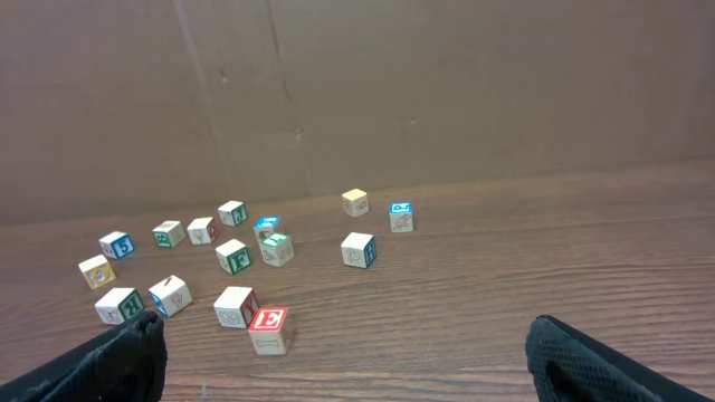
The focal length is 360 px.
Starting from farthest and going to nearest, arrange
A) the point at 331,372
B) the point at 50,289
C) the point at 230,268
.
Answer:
the point at 50,289 > the point at 230,268 > the point at 331,372

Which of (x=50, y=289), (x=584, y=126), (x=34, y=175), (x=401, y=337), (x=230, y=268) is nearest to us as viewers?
(x=401, y=337)

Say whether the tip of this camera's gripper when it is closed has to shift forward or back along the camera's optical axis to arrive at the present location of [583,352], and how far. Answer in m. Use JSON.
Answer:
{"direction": "back", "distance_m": 0.021}

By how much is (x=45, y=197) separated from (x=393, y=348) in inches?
30.89

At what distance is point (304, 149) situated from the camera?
61.4 centimetres

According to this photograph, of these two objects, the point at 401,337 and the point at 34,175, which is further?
the point at 34,175

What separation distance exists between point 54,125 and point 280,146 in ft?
1.386

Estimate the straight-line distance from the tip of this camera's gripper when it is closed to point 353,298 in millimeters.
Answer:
302

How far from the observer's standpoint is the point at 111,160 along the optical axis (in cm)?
66.7

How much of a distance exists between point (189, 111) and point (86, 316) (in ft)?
1.121

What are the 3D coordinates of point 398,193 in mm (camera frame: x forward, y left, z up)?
(606, -73, 10)

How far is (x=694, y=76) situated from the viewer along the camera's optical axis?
0.503 m

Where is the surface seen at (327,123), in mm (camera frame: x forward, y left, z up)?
(590, 43, 124)

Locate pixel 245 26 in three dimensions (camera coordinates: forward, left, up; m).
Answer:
(0.538, 0.163, 0.259)

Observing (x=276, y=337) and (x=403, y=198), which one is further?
(x=403, y=198)

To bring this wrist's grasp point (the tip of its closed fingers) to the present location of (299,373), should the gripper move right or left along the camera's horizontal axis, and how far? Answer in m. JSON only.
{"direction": "left", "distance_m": 0.047}

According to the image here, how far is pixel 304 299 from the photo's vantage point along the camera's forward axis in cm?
39.8

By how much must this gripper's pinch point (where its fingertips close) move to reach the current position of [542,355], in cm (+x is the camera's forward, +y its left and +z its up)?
(-0.7, -4.6, -0.3)

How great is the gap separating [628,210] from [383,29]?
408mm

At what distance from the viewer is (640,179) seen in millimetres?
527

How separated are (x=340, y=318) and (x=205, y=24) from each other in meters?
0.473

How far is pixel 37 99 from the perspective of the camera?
63.1cm

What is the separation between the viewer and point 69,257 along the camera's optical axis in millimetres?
568

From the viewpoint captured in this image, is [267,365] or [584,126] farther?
[584,126]

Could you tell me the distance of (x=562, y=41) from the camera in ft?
1.651

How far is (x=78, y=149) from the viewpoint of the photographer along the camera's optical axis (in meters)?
0.664

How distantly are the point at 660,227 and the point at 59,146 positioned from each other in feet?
3.111
